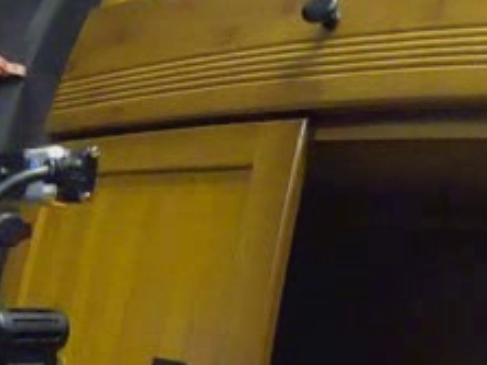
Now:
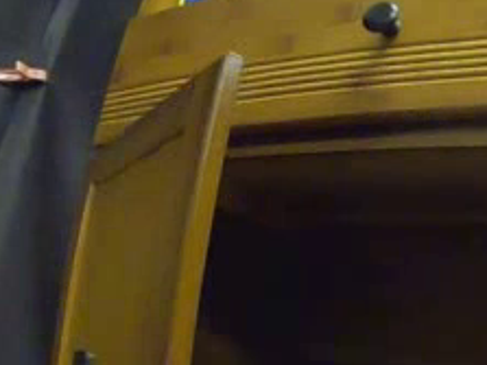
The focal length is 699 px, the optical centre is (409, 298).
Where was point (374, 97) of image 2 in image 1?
[308, 88]
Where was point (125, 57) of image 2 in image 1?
[80, 48]
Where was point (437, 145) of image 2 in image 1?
[368, 138]
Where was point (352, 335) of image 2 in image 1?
[301, 337]
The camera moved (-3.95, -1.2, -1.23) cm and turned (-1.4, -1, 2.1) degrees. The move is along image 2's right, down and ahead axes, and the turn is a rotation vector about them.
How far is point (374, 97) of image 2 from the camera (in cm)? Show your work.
Match in image 1: (308, 88)
Lens distortion: too large to triangulate
Estimated depth ≈ 43.7 cm
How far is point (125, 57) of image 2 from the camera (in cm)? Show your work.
Match in image 1: (80, 48)
Lens distortion: too large to triangulate
Estimated depth ≈ 54.5 cm
